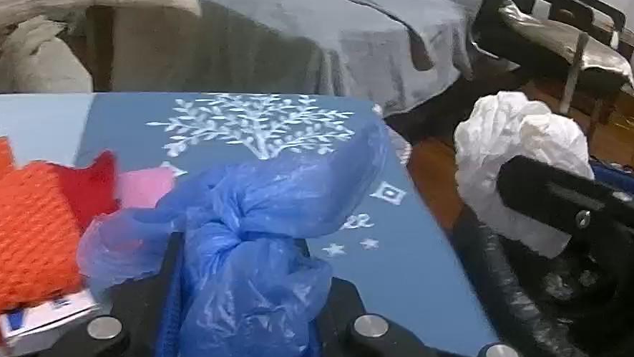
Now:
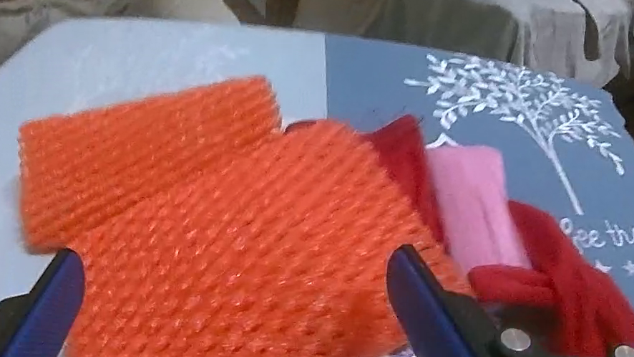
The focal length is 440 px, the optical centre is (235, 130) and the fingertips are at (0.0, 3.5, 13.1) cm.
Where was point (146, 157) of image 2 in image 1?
out of view
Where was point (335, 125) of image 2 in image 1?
[42, 163]
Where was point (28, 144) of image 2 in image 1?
out of view
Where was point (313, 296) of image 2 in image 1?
out of view
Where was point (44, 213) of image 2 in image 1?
out of view
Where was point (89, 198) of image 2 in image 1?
out of view
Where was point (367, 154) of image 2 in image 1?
[50, 181]
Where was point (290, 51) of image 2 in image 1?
[61, 110]
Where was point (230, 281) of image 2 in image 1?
out of view
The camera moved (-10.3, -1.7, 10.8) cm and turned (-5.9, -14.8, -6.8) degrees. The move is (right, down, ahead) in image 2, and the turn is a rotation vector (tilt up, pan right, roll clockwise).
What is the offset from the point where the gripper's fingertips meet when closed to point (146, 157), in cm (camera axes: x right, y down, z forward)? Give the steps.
Same point in image 1: out of view, so can't triangulate
Depth ≈ 20.3 cm
Right of the camera = (x − centre x) × depth ÷ focal length = (146 − 235) × 20.3 ÷ 440 = -4.1 cm
Down from the camera = (y − centre y) × depth ÷ focal length = (157 − 130) × 20.3 ÷ 440 = 1.2 cm
From the fingertips = (right, down, depth) − fingertips = (-4.1, 1.2, 20.3) − (0.0, 3.5, 13.1) = (-4.1, -2.3, 7.2) cm
If I closed now, would that point be between the fingertips? no
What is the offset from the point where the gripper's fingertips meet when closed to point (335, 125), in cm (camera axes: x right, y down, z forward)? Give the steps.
Same point in image 1: (42, 163)
Lens distortion: too large to triangulate
Depth ≈ 19.2 cm
Right of the camera = (x − centre x) × depth ÷ focal length = (335 − 235) × 19.2 ÷ 440 = 4.4 cm
Down from the camera = (y − centre y) × depth ÷ focal length = (125 − 130) × 19.2 ÷ 440 = -0.2 cm
From the fingertips = (right, down, depth) − fingertips = (4.4, -0.2, 19.2) − (0.0, 3.5, 13.1) = (4.4, -3.7, 6.1) cm
If I closed now, would that point be between the fingertips? no
